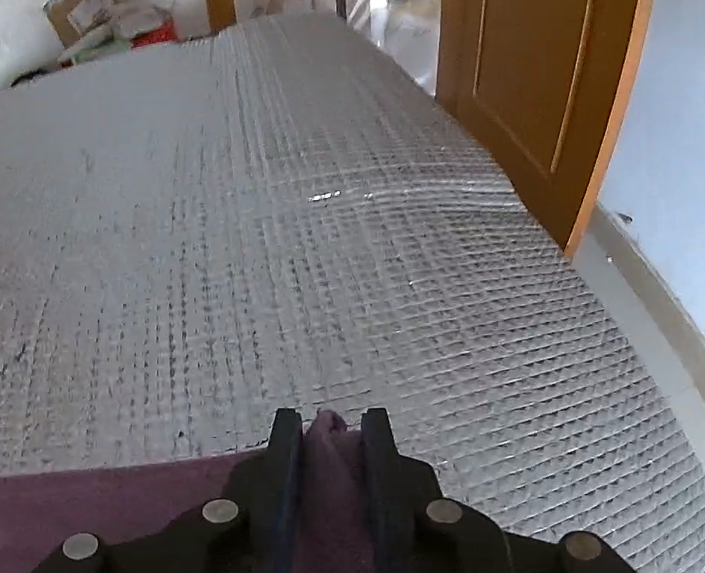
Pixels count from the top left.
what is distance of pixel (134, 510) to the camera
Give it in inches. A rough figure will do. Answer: 4 inches.
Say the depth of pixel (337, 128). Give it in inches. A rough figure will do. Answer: 10 inches.
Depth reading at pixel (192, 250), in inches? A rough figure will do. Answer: 7 inches.
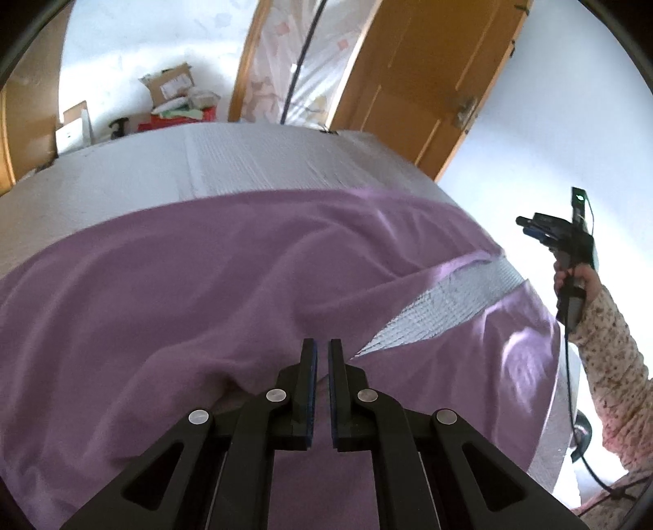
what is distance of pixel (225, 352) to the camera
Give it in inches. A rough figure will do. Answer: 5 inches.
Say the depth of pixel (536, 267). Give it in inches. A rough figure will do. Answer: 36 inches.
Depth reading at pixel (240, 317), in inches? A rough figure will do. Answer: 6 inches.
